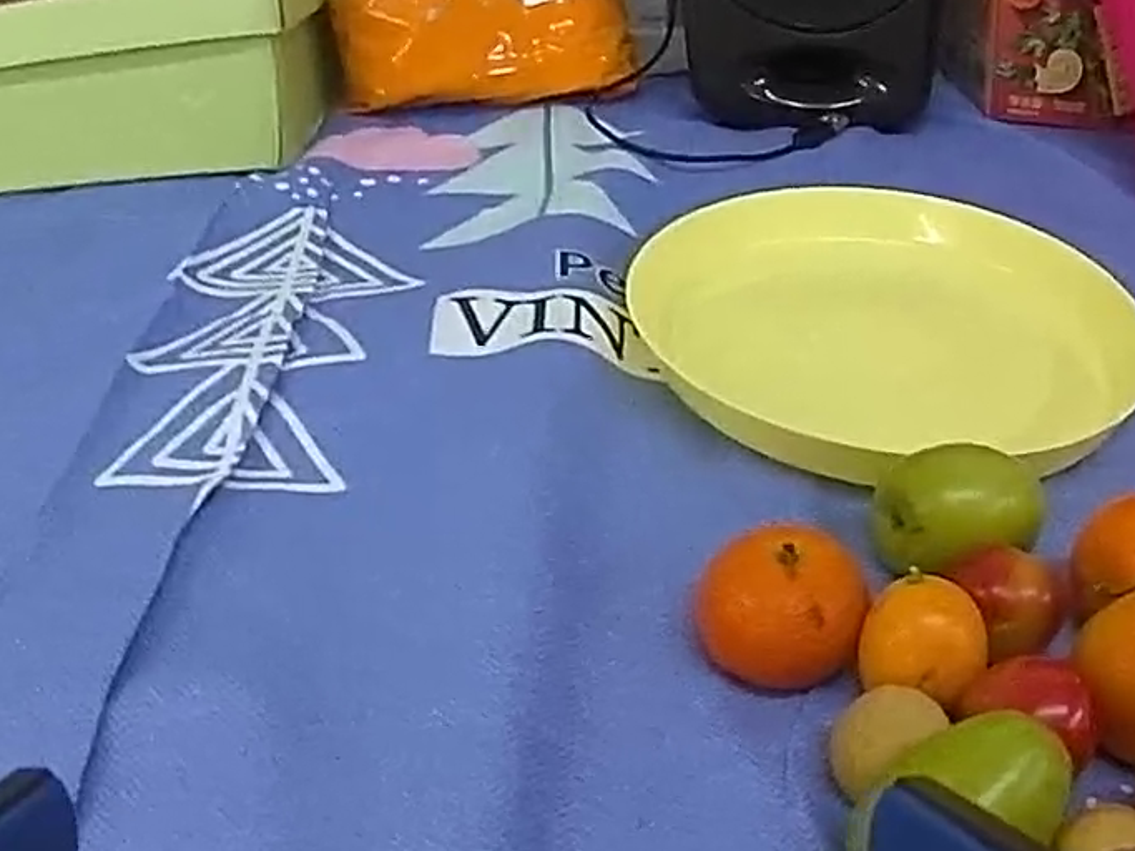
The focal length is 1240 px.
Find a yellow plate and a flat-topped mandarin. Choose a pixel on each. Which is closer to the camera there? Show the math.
Yellow plate: at (894, 336), depth ≈ 40.8 cm
Flat-topped mandarin: at (781, 605), depth ≈ 27.2 cm
Comparison: 27.2 < 40.8
Closer to the camera: flat-topped mandarin
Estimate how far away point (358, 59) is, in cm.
58.3
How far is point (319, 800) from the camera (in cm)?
25.6
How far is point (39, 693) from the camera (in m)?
0.282
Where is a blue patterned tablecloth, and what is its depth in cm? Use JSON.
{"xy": [422, 650], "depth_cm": 29.3}
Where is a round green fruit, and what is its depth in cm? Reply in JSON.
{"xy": [953, 507], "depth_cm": 29.5}
